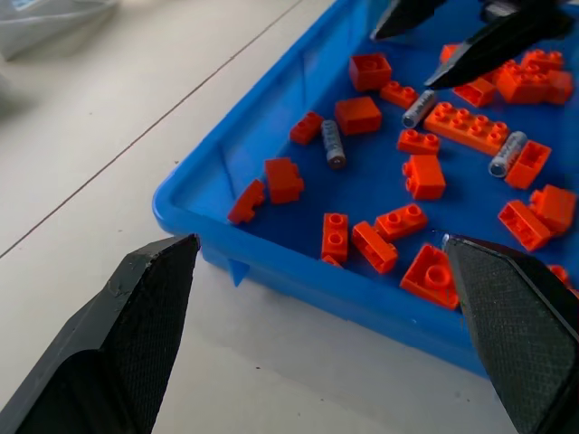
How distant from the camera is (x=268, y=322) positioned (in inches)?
7.89

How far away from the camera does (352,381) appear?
0.595 feet

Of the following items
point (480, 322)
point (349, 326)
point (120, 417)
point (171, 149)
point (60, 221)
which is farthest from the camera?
point (171, 149)

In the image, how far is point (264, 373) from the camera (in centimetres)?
18.5

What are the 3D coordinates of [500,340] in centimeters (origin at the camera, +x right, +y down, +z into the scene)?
(4.5, 2.6, 7.5)

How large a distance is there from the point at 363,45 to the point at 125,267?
379 millimetres

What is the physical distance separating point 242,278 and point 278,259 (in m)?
0.064

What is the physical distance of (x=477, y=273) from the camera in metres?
0.085

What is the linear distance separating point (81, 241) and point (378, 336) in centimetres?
19.4

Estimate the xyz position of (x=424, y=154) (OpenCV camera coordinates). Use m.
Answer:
(0.105, -0.050, 0.271)

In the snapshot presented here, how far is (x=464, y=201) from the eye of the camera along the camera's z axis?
0.246 meters

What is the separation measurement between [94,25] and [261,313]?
1.385 ft

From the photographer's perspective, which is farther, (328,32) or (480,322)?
(328,32)

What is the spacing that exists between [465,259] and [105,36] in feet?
1.526

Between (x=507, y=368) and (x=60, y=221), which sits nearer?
(x=507, y=368)

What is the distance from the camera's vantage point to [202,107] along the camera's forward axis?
1.055ft

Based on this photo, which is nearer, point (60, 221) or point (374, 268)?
point (374, 268)

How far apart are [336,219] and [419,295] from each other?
0.219 feet

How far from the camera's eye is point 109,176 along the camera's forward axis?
26.8cm

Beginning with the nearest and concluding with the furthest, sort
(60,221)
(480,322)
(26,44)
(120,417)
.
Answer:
(120,417)
(480,322)
(60,221)
(26,44)

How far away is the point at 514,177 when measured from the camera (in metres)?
0.245

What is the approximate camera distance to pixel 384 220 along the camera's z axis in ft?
0.740

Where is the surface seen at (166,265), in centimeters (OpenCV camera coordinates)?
(-2.6, 1.0, 7.7)
